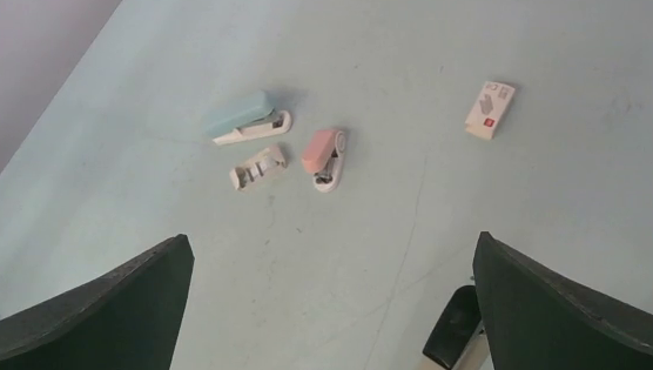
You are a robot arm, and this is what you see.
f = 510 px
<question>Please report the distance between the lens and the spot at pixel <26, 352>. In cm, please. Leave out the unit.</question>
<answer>7.0</answer>
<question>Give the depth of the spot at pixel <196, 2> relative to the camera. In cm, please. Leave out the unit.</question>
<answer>80.3</answer>
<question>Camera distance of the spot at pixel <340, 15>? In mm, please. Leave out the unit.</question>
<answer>658</answer>
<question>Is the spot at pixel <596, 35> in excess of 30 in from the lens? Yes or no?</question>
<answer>no</answer>
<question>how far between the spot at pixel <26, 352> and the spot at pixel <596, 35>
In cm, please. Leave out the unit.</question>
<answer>55.7</answer>
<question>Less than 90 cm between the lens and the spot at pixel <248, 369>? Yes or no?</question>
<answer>yes</answer>
